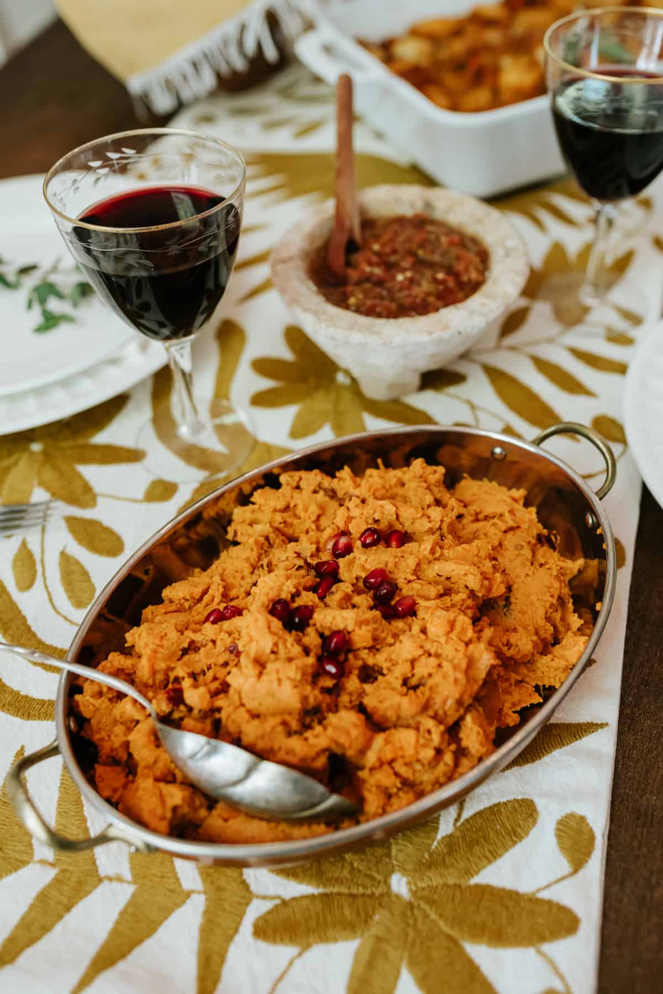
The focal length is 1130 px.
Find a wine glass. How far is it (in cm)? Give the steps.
Location: (160, 259)
Edge pixels: (127, 131), (214, 471)
Size in pixels = √((214 - 127)² + (471 - 131)²) = 351 px
Actual size ≈ 17.9 cm
Depth = focal length · actual size / size in pixels = 1130 · 17.9 / 351 = 57.6 cm
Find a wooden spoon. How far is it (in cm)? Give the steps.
Location: (343, 183)
Edge pixels: (343, 278), (345, 74)
Size in pixels = √((345 - 343)² + (278 - 74)²) = 204 px
Actual size ≈ 11.7 cm
Depth = focal length · actual size / size in pixels = 1130 · 11.7 / 204 = 64.8 cm
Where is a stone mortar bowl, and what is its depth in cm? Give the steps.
Location: (403, 337)
Edge pixels: (297, 321), (526, 255)
Size in pixels = √((526 - 297)² + (321 - 255)²) = 238 px
Actual size ≈ 13.1 cm
Depth = focal length · actual size / size in pixels = 1130 · 13.1 / 238 = 62.2 cm
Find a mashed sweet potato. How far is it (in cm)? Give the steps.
Location: (354, 678)
Edge pixels: (95, 750), (580, 562)
Size in pixels = √((580 - 95)² + (750 - 562)²) = 520 px
Actual size ≈ 21.9 cm
Depth = focal length · actual size / size in pixels = 1130 · 21.9 / 520 = 47.6 cm
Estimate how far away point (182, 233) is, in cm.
52.9
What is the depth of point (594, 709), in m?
0.509
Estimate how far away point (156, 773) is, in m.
0.452
